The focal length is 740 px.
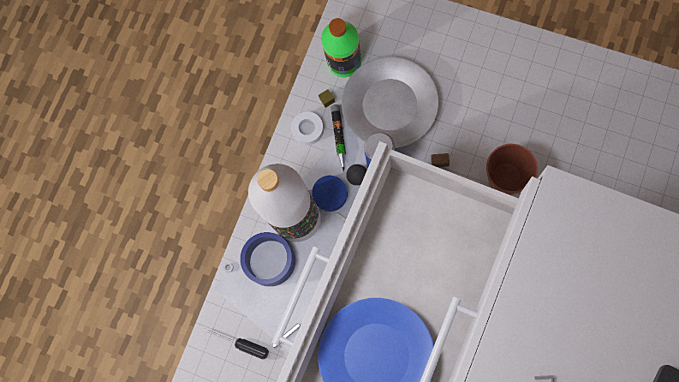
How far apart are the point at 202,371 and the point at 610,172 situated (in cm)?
82.0

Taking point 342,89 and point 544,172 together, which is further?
point 342,89

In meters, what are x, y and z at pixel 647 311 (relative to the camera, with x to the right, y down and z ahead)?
(0.362, 0.141, 0.866)

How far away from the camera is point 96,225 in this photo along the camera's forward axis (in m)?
2.22

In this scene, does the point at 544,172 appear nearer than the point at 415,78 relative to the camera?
Yes

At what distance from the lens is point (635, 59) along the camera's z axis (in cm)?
138.2

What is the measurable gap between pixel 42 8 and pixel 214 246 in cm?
99.2

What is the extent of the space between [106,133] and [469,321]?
155.1 cm

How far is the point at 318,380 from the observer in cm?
108.3

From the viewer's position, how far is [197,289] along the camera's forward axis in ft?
7.05

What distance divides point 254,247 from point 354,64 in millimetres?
391

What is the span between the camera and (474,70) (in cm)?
140.4

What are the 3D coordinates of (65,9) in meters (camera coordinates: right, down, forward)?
(-0.891, -0.589, 2.388)

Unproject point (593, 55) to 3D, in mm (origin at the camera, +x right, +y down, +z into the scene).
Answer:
(482, -257, 1390)

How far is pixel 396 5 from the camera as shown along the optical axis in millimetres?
1447

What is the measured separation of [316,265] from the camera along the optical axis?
1345 mm

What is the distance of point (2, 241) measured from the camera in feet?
7.32

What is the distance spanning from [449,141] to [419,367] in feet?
1.56

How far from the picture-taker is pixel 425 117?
54.14 inches

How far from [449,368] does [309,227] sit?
0.36 metres
